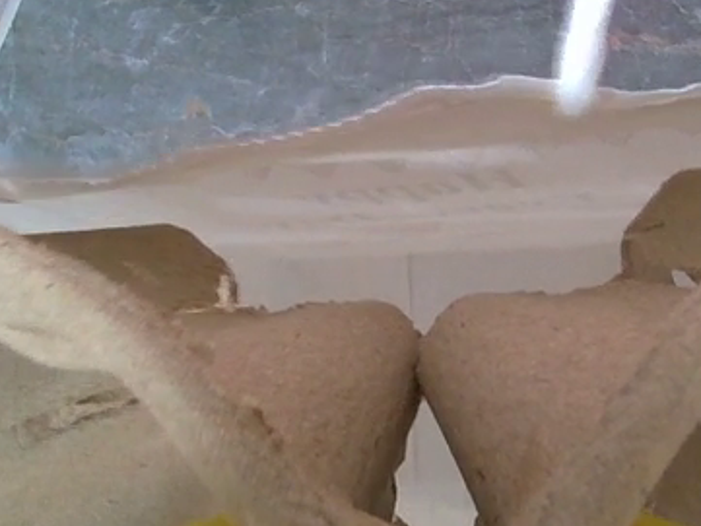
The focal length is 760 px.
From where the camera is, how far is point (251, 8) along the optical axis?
0.450 metres

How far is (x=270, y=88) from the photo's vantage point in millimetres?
440

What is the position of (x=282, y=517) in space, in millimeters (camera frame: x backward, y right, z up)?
(-67, -6, -22)

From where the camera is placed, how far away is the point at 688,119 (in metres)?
0.338

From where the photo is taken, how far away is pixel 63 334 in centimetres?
8.0

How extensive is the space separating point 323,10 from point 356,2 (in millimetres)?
20

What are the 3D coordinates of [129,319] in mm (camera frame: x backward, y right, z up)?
(-78, -22, -6)

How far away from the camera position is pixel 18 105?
527mm

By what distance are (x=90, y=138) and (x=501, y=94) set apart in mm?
267

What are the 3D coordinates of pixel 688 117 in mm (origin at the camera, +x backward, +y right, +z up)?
(-338, 158, 68)

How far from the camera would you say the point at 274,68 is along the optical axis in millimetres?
440

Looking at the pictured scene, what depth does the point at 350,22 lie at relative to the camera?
0.420m

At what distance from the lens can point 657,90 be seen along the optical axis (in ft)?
1.126

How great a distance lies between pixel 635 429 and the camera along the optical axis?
0.063 metres
